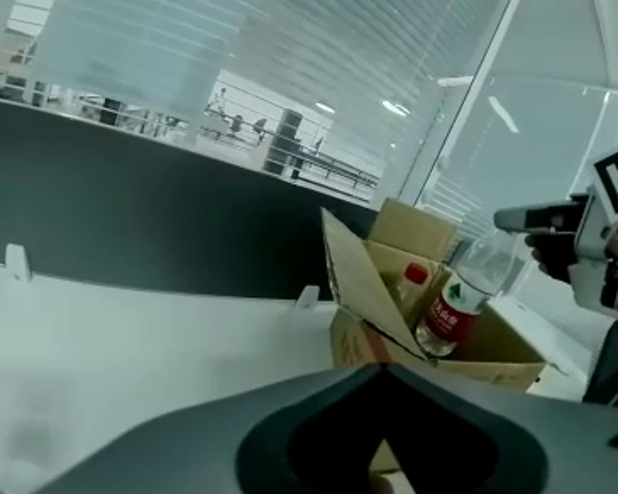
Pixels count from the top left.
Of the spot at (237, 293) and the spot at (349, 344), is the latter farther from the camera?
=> No
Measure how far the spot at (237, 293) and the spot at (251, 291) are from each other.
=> About 2.6 centimeters
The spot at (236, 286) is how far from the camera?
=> About 49.7 centimeters
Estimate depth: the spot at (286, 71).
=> About 40.5 centimeters
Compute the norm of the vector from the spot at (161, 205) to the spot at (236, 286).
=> About 19.8 centimeters
